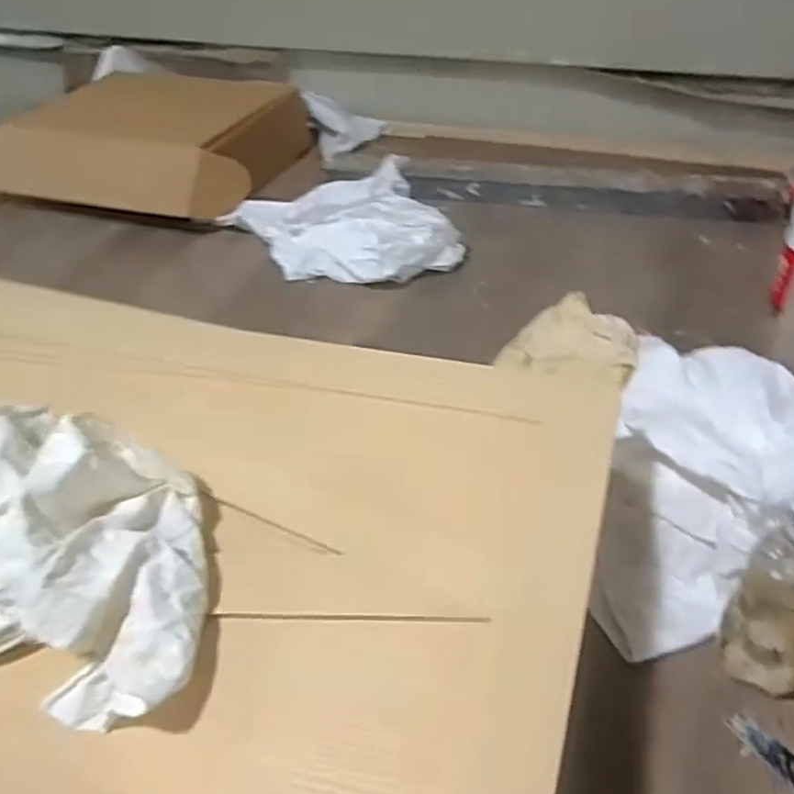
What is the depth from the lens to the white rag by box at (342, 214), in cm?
93.7
